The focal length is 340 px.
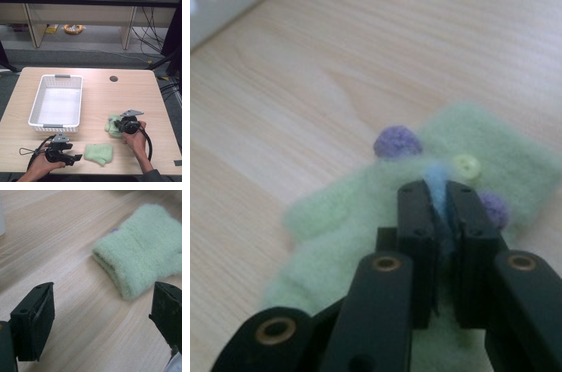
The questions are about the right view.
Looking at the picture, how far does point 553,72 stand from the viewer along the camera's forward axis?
6.38 inches

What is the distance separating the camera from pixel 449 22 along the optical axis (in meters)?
0.187

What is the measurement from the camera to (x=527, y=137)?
0.477ft

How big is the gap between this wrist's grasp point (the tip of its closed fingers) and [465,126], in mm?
40

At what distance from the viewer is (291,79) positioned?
178 millimetres

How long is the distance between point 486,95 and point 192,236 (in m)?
0.144

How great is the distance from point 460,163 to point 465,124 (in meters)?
0.022

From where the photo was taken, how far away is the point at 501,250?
0.243 ft

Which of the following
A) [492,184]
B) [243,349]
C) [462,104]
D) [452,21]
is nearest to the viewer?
[243,349]

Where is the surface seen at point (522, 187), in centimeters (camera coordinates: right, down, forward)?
(5.1, 0.0, 11.3)

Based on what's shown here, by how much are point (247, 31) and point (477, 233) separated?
0.615ft

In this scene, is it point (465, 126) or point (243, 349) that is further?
point (465, 126)

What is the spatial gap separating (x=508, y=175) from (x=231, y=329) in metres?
0.112

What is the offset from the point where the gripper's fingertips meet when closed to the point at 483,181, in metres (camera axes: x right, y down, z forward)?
(0.020, -0.008, 0.005)

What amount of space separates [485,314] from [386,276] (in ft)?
0.088

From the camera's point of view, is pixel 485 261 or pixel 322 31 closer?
pixel 485 261

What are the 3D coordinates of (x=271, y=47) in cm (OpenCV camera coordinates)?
(-5.8, -7.7, 19.2)

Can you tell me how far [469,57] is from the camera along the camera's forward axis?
173mm

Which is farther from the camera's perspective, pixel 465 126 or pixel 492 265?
pixel 465 126

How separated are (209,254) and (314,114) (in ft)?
0.252

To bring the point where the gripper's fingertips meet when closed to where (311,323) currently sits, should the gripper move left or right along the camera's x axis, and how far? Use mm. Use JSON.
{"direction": "left", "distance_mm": 29}

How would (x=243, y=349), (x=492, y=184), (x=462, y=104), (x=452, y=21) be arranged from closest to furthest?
(x=243, y=349) → (x=492, y=184) → (x=462, y=104) → (x=452, y=21)

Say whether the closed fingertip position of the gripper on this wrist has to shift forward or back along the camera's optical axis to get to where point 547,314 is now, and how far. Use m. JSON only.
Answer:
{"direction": "back", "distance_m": 0.059}

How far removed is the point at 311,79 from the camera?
177 millimetres

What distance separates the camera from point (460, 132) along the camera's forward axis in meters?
0.130

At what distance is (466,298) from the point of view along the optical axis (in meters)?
0.074

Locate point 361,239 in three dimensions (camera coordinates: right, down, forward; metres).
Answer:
(-0.004, 0.017, 0.107)
